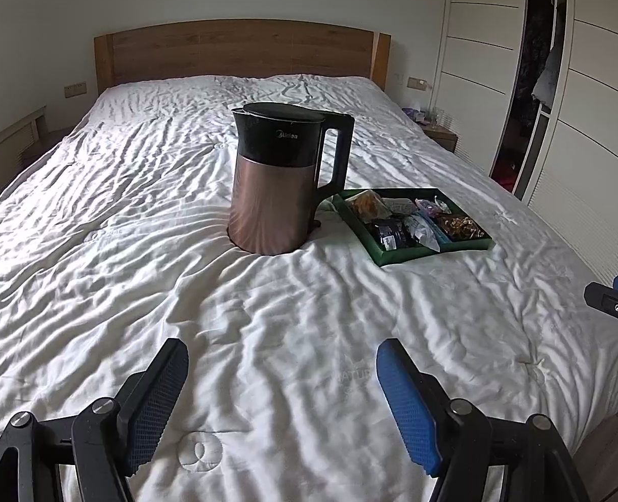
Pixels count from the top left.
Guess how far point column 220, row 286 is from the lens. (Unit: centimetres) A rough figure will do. 42
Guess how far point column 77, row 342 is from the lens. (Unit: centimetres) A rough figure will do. 30
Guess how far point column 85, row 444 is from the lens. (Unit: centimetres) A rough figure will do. 5
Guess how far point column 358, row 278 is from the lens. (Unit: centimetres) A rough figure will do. 48
